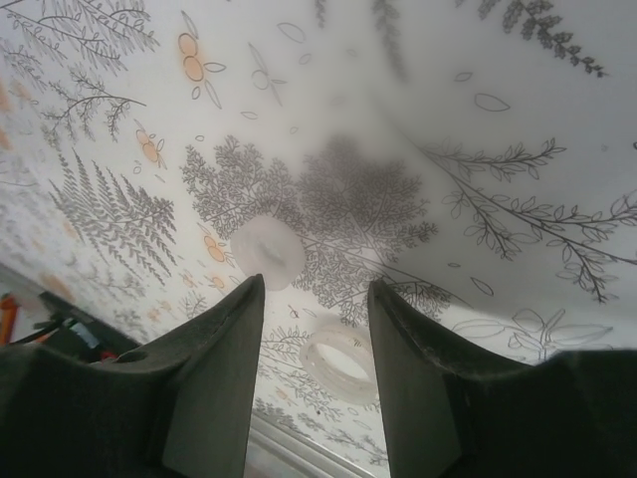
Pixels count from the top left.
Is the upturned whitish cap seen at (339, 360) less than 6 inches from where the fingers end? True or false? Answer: true
